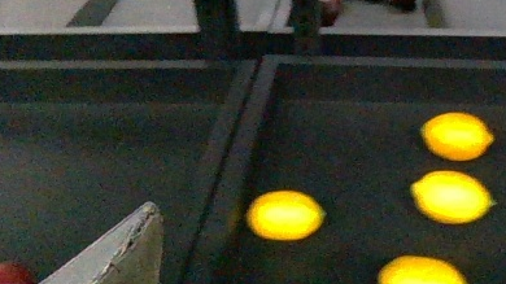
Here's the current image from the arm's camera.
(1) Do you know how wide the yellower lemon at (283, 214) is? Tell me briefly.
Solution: Close to 6.0 centimeters.
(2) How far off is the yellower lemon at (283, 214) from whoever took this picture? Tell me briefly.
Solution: Somewhere near 60.2 centimeters.
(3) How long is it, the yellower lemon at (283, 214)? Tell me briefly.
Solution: Probably 9.1 centimeters.
